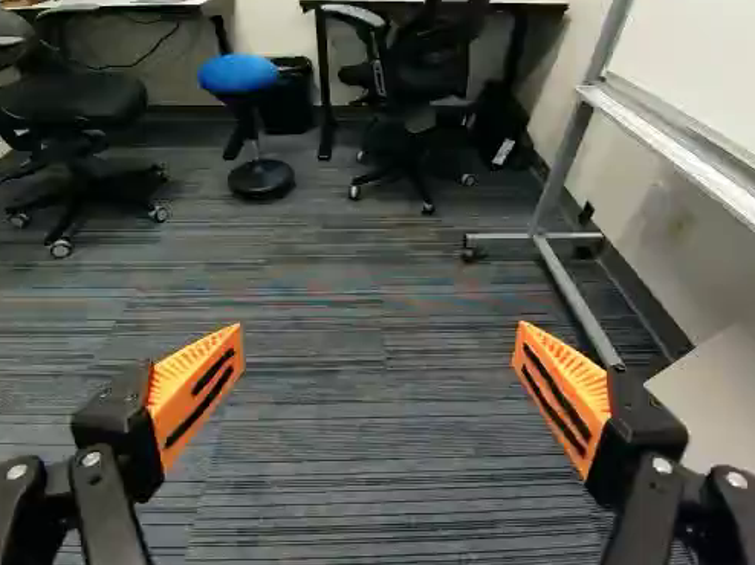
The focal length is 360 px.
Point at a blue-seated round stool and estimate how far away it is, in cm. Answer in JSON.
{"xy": [236, 78], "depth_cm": 137.1}
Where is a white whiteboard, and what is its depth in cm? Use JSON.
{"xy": [731, 40], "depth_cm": 64.1}
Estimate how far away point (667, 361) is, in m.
1.114
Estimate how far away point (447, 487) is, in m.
0.862
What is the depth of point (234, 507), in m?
0.824
